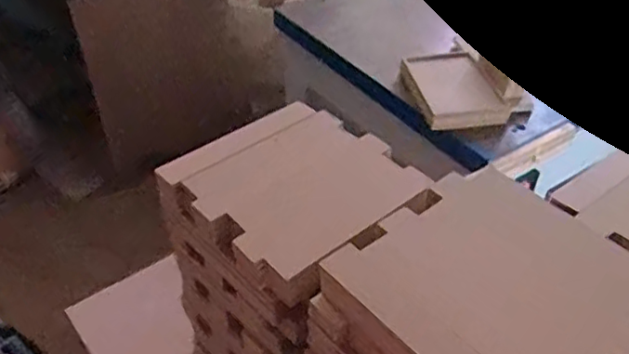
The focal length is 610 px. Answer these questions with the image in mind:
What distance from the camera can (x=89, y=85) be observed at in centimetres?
185.7

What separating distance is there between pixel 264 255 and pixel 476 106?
517 mm

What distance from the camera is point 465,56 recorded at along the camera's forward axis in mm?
955

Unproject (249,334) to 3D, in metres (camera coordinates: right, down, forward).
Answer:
(-0.057, 0.138, 0.539)

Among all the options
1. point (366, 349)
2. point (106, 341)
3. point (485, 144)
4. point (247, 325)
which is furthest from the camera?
point (485, 144)

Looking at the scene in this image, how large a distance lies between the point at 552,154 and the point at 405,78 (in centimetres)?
23.6

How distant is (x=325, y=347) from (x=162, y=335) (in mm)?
335

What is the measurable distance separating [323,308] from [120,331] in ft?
1.265

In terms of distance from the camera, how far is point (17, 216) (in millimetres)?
1775

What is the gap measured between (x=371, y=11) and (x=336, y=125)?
583 millimetres

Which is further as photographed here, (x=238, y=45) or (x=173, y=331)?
(x=238, y=45)

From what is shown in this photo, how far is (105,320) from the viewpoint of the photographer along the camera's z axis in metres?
0.714

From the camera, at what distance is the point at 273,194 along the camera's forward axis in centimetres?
49.4

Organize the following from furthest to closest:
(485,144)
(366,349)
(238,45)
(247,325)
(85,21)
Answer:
(85,21)
(238,45)
(485,144)
(247,325)
(366,349)

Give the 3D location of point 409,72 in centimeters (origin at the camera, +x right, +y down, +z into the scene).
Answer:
(14.1, -15.5, 91.5)

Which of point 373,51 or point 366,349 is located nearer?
point 366,349

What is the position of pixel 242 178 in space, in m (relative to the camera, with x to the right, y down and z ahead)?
(-0.059, 0.002, 0.502)

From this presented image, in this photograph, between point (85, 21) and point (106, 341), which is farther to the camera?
point (85, 21)

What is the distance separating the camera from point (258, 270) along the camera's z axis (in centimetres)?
44.7

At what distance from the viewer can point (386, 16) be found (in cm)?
107.2

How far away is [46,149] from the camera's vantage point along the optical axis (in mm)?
1902

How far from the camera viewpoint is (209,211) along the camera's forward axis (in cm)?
47.4

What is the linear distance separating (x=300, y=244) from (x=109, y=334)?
354 mm
